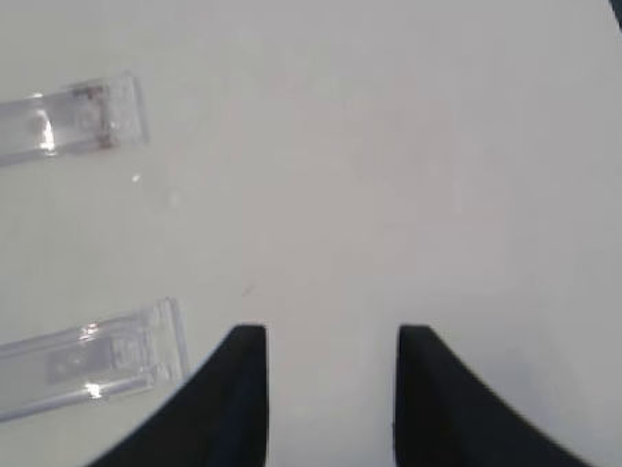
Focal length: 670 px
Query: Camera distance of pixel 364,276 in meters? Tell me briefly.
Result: About 0.332 meters.
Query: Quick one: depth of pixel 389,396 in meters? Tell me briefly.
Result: About 0.315 meters from the camera.
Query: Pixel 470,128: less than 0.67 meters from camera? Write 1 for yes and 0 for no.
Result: 1
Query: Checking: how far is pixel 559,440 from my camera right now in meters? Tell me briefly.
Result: It's about 0.310 meters away.
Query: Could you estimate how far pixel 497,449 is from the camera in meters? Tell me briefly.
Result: 0.077 meters, roughly.
